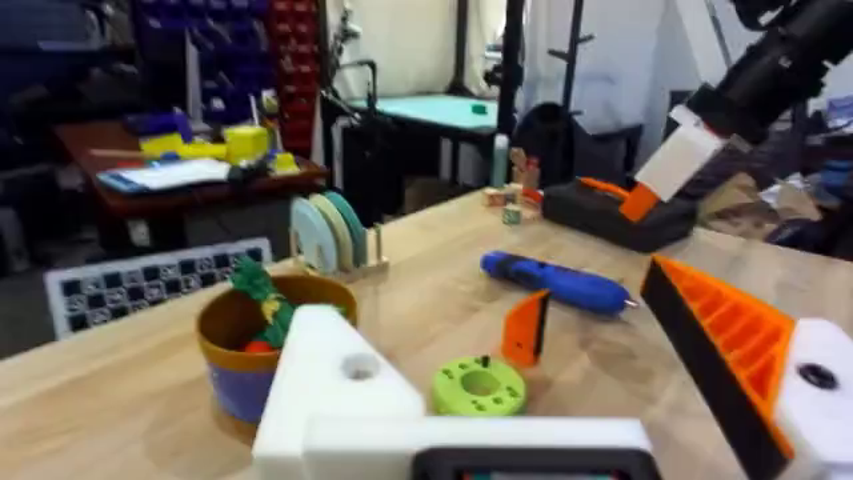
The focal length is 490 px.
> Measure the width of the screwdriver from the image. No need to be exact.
around 4 cm
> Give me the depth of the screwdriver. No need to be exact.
around 61 cm
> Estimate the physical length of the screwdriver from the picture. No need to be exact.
around 21 cm
